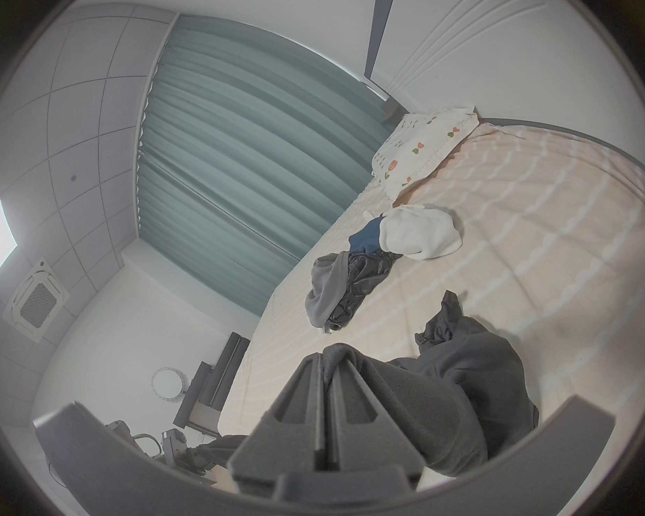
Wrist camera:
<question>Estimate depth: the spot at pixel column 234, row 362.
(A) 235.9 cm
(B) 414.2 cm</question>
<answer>(A) 235.9 cm</answer>
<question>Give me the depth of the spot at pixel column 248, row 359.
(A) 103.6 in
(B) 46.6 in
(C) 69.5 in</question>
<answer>(B) 46.6 in</answer>
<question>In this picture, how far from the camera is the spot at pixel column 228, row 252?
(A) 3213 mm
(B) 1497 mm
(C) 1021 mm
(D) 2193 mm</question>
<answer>(D) 2193 mm</answer>
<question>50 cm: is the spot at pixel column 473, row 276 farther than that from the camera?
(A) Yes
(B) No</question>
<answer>(B) No</answer>
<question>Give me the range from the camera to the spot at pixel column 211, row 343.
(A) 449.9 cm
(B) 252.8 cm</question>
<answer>(B) 252.8 cm</answer>
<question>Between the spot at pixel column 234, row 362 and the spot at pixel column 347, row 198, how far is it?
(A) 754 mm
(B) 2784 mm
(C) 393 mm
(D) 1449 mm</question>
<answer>(B) 2784 mm</answer>
